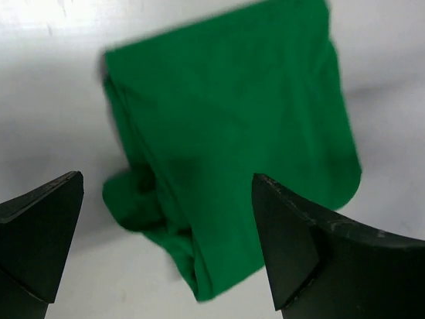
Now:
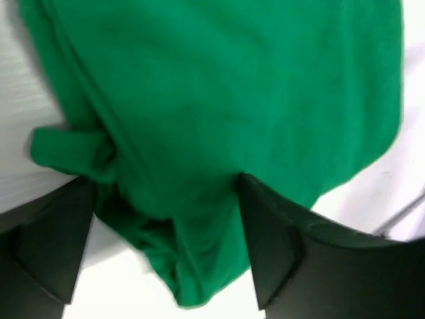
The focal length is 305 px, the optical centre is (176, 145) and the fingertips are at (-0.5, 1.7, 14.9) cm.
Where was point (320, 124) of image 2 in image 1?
[291, 177]
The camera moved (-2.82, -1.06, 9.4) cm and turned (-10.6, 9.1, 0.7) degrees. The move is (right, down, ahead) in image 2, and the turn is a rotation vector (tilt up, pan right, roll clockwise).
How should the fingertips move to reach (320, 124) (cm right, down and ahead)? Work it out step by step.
In image 1: (291, 177)
Lens distortion: small
With the camera's turn undone = (291, 177) rotated by (10.6, -9.1, -0.7) degrees = (238, 119)
Parallax in x = 238 - 320 = -82 px
Pixels from centre = 238 - 176 = 62 px
Depth = (focal length * move right - pixels from centre * move ahead) / parallax = (305 * (-2.82) - 62 * 9.4) / (-82) = (-860.1 - 582.8) / (-82) = -1442.9 / (-82) = 17.6 cm
Right of the camera = (x - centre x) * depth / focal length = (320 - 176) * 17.6 / 305 = 8.3 cm
Down from the camera = (y - centre y) * depth / focal length = (124 - 145) * 17.6 / 305 = -1.2 cm
From the fingertips = (right, down, depth) - fingertips = (8.3, -1.2, 17.6) - (-0.5, 1.7, 14.9) = (8.8, -2.9, 2.7) cm
Would closing now pinch that exact spot? no
